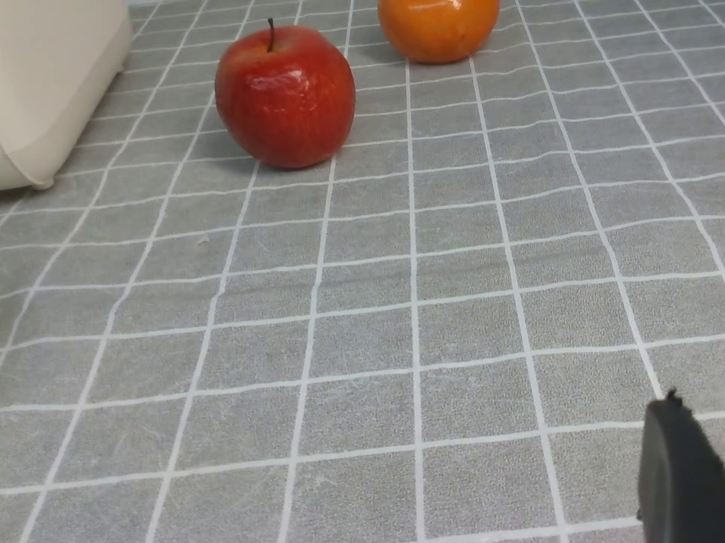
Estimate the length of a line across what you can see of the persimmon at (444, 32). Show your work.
Actual span ~ 7.7 cm
Opposite edges: (384, 32), (491, 32)
Span in the image = 491 - 384 = 107 px
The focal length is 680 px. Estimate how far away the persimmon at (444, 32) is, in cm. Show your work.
Depth = focal length * actual span / span in the image = 680 * 7.7 / 107 = 48.9 cm
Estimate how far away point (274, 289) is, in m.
0.338
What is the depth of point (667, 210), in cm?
35.3
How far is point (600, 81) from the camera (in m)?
0.466
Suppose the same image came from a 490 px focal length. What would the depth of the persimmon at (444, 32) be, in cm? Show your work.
Depth = focal length * actual span / span in the image = 490 * 7.7 / 107 = 35.3 cm
